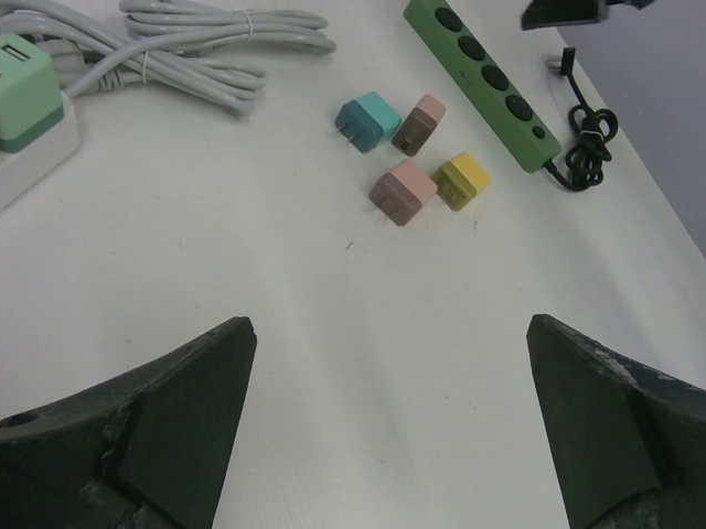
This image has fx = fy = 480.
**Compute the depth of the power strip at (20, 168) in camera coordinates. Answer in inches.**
10.5 inches.

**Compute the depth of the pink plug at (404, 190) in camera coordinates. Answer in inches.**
15.4 inches.

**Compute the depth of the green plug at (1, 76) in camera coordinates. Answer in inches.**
9.0 inches.

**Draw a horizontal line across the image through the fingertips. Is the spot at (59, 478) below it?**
Yes.

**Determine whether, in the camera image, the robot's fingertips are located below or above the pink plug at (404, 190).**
Below.

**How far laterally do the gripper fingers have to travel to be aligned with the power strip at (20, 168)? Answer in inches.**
Left 8.2 inches.

